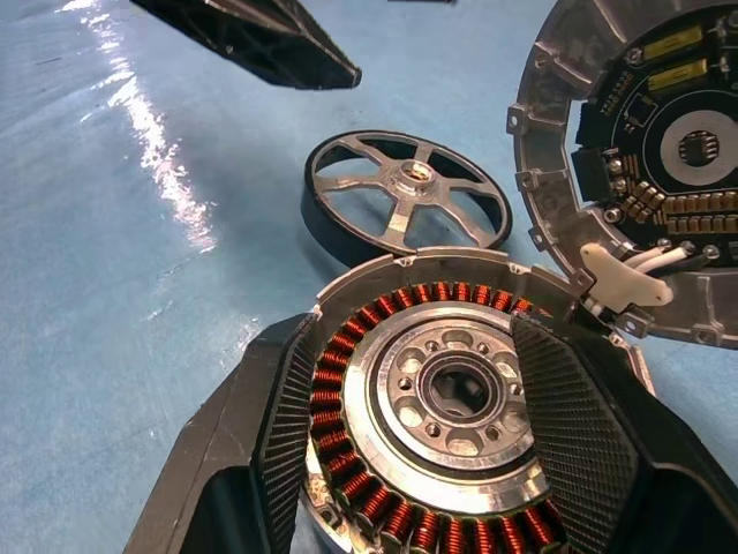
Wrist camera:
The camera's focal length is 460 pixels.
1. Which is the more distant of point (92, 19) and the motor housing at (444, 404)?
point (92, 19)
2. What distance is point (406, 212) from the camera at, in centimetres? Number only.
16.6
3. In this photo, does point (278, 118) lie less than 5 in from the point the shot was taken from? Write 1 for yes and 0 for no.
0
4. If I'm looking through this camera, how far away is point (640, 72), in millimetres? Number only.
101
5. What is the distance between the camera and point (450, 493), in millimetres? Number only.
101
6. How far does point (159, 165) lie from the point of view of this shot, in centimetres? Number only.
25.3
